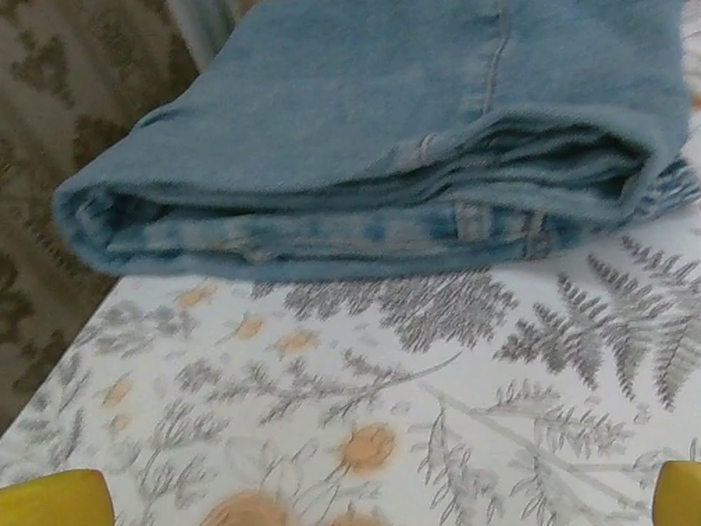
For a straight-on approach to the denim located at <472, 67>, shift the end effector 6 cm right and 5 cm up.
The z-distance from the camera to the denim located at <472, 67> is 30 cm.
